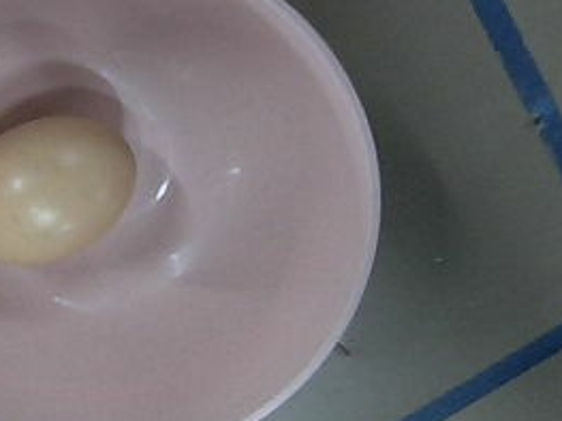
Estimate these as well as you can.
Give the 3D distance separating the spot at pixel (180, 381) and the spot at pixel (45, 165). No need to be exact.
approx 8 centimetres

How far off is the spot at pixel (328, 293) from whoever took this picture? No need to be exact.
Looks like 29 centimetres.

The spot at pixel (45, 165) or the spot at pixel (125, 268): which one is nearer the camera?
The spot at pixel (45, 165), I think.

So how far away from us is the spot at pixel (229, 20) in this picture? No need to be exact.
The depth is 28 centimetres.

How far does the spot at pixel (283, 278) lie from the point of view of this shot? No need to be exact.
31 centimetres or so.

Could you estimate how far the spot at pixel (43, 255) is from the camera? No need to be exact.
I'd estimate 29 centimetres.

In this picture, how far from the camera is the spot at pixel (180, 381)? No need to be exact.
It's roughly 31 centimetres from the lens.

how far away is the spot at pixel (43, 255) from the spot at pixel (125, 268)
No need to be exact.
About 4 centimetres apart.

